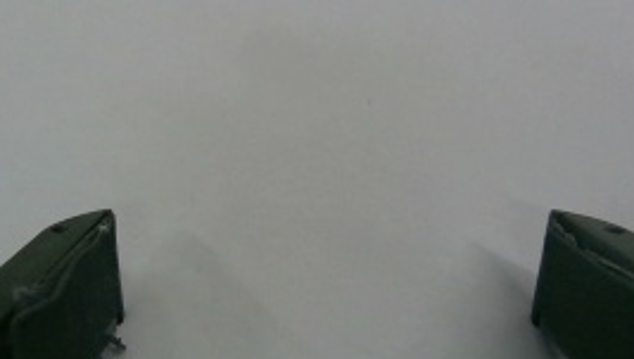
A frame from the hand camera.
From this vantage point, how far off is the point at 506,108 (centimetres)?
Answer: 13 centimetres
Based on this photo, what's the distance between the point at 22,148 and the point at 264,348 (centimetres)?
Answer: 7 centimetres
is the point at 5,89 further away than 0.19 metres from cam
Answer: no
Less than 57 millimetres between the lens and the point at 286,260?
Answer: no
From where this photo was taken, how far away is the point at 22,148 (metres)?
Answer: 0.12 metres
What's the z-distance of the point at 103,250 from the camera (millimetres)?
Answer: 78 millimetres
